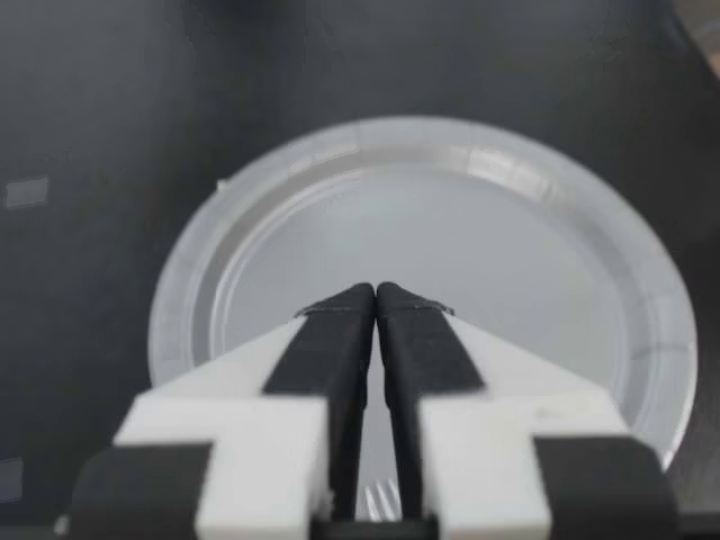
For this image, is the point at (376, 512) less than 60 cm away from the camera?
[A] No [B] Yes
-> B
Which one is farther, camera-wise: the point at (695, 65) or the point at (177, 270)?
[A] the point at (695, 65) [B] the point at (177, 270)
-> A
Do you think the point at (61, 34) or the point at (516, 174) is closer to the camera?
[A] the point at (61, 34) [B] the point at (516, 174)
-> B
